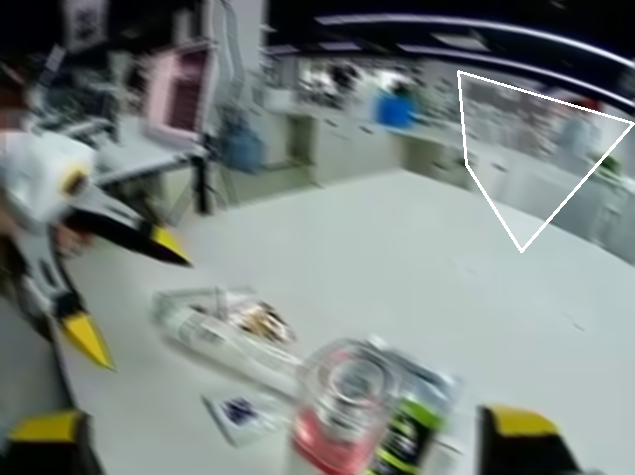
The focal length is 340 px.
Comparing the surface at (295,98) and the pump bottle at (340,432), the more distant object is the surface at (295,98).
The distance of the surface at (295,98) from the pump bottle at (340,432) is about 4.27m.
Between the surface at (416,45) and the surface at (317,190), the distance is 5.68m.
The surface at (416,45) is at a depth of 5.13m.
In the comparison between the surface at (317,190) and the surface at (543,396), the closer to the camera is the surface at (543,396).
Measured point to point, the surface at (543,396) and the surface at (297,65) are 5.90m apart.
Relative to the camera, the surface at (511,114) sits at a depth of 4.02m.
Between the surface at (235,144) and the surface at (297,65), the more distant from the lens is the surface at (297,65).
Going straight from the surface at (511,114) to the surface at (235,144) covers 3.79m.
